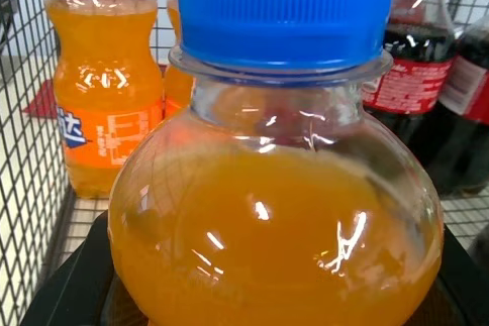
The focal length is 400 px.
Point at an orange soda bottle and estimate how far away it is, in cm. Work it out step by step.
Position in the image: (101, 6)
Endpoints: (57, 64), (151, 55)
Size in pixels = sqrt((151 - 57)**2 + (64 - 55)**2) = 94 px
Actual size ~ 5.5 cm
Distance = focal length * actual size / size in pixels = 400 * 5.5 / 94 = 23.4 cm
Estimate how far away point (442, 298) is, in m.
0.063
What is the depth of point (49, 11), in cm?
22.1
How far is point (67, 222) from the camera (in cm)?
26.0
